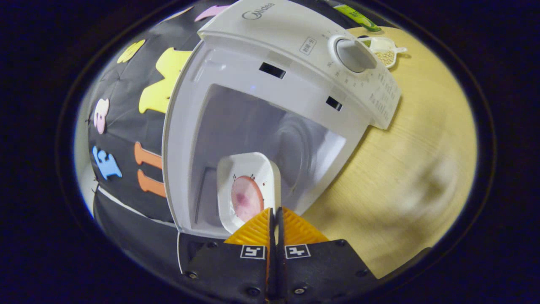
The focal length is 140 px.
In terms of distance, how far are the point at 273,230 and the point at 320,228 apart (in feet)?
0.552

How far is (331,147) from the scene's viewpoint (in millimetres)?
188

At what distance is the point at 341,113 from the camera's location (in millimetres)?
134

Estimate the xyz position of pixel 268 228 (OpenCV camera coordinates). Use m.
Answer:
(-0.003, 0.070, 0.097)

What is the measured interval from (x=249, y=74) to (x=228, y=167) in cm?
16.2

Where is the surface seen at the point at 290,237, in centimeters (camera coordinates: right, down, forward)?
(1.3, 6.9, 8.2)

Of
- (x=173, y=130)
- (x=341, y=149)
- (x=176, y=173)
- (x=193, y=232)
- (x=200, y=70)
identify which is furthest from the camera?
(x=193, y=232)

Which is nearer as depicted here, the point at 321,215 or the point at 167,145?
the point at 167,145

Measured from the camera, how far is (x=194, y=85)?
91mm

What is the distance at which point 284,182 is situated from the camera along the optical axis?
275 mm

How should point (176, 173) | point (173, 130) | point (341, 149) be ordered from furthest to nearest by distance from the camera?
point (341, 149) → point (176, 173) → point (173, 130)

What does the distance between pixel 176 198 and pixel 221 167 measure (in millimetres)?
97

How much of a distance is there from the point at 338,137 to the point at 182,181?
0.727 ft

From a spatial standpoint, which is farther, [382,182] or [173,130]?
[382,182]

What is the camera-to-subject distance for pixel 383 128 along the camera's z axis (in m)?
0.137

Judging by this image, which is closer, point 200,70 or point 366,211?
point 200,70

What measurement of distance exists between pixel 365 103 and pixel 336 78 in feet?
0.165

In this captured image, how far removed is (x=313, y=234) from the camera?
3.24 inches

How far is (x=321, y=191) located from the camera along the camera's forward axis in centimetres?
22.1

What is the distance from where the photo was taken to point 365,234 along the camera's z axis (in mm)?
128

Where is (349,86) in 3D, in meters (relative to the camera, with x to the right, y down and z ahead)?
(0.068, -0.068, 0.090)

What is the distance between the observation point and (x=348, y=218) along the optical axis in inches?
6.62

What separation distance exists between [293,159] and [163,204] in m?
0.777
